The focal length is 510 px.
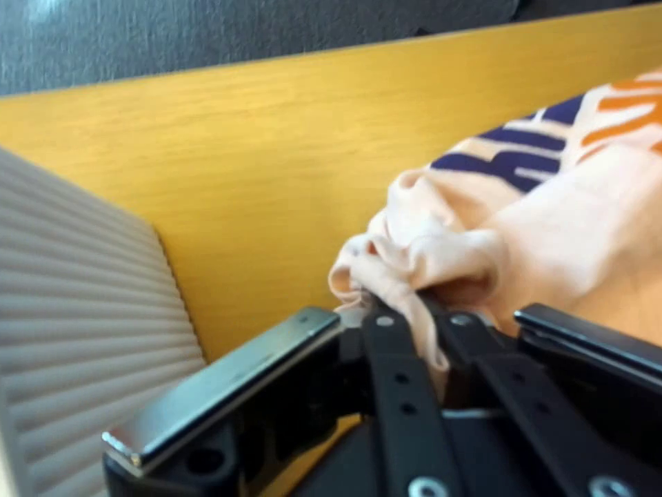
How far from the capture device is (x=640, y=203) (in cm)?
18.3

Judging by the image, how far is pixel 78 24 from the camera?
1.19 m

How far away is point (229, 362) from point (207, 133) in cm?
20.0

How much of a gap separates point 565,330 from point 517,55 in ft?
0.65

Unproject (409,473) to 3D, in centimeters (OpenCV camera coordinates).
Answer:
(1.1, 3.2, 7.2)

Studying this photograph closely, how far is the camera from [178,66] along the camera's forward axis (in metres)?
1.15

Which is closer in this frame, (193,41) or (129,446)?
(129,446)

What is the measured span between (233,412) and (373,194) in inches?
7.39

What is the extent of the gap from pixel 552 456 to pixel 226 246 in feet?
0.71

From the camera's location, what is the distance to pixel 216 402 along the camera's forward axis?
0.311 feet

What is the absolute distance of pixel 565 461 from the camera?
0.07 meters

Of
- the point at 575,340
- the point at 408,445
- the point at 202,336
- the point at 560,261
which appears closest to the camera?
the point at 408,445

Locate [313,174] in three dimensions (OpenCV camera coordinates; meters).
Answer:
(-0.010, -0.039, 0.272)

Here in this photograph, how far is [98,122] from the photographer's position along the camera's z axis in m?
0.29

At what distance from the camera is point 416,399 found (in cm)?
9.2

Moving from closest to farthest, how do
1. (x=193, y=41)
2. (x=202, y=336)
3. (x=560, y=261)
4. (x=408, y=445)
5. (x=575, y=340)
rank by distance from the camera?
(x=408, y=445), (x=575, y=340), (x=560, y=261), (x=202, y=336), (x=193, y=41)

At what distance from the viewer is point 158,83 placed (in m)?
0.29

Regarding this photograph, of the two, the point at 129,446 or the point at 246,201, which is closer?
the point at 129,446

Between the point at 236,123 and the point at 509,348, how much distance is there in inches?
8.16

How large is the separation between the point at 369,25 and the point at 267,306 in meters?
0.98

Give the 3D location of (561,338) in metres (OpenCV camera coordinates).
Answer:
(0.054, 0.021, 0.120)

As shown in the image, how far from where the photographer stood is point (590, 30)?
26.8cm

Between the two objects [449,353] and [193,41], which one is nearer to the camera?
[449,353]
